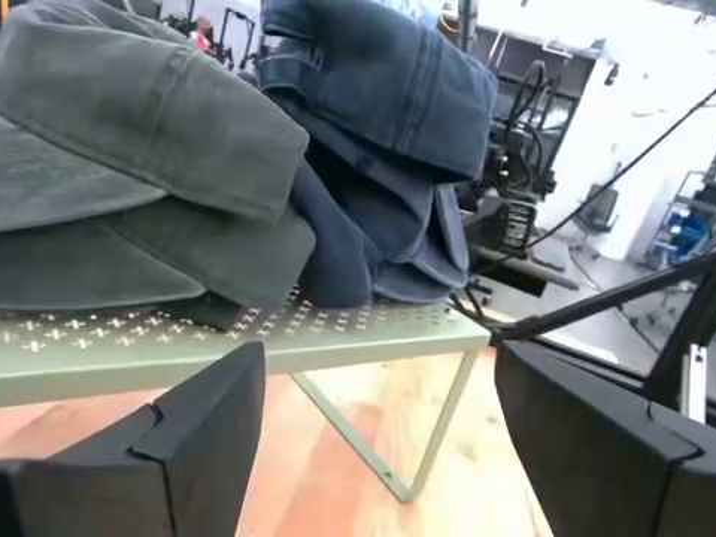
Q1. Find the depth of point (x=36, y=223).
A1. Roughly 0.167m

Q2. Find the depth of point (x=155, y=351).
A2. Roughly 0.193m

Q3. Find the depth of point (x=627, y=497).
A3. Roughly 0.068m

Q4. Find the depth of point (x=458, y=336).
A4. Roughly 0.309m

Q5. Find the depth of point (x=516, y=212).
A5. Roughly 0.555m

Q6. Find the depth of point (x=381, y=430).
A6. Roughly 0.453m

